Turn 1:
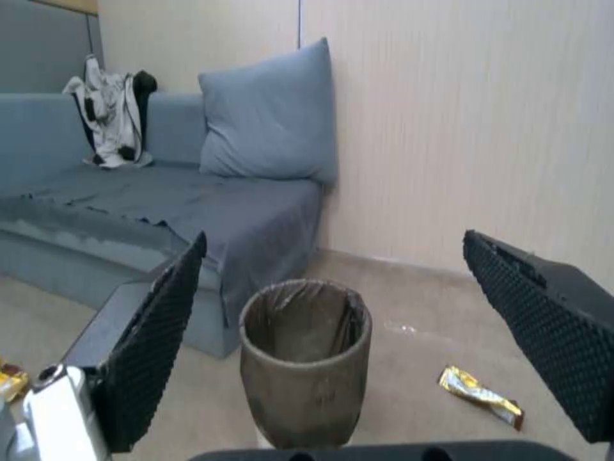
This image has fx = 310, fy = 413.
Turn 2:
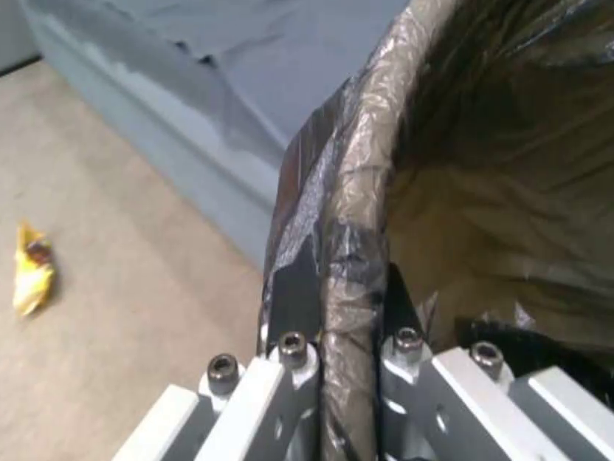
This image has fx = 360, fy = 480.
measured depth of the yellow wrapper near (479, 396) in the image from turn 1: 0.80 metres.
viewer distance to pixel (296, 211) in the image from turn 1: 1.17 metres.
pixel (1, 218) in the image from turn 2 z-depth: 0.77 metres.
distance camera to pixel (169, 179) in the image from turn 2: 0.83 metres.
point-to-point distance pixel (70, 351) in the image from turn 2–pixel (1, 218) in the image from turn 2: 0.39 metres.
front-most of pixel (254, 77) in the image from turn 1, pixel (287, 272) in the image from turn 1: Pixel (287, 272) in the image from turn 1.
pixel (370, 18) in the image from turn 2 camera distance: 0.57 metres.
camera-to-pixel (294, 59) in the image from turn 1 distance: 1.35 metres.
